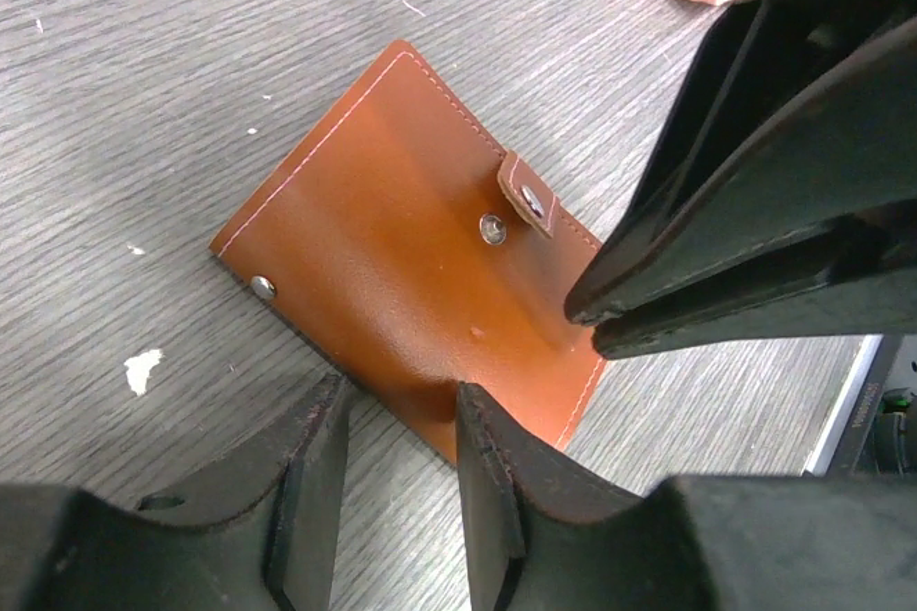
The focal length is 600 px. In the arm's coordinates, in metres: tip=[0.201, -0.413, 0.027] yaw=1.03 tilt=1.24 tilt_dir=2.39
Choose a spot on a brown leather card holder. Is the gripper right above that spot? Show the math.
Brown leather card holder: at (407, 242)
Spot straight below the gripper: (399, 394)
Offset right in the picture: about -0.004 m
Offset up in the picture: about 0.036 m
Picture right, in the arm's axes = (cos(yaw), sin(yaw)) = (cos(1.03), sin(1.03)) = (0.515, 0.857)
Picture up, in the arm's axes = (-sin(yaw), cos(yaw)) = (-0.857, 0.515)
Move = offset right * picture right + offset up * picture up = -0.004 * (0.515, 0.857) + 0.036 * (-0.857, 0.515) = (-0.033, 0.015) m
New position = tip + move = (0.201, -0.413) + (-0.033, 0.015) = (0.168, -0.398) m
Distance to move = sqrt((-0.033)^2 + 0.015^2) = 0.036 m
Lined up (within 0.02 m)? 0.036 >= 0.02, so no
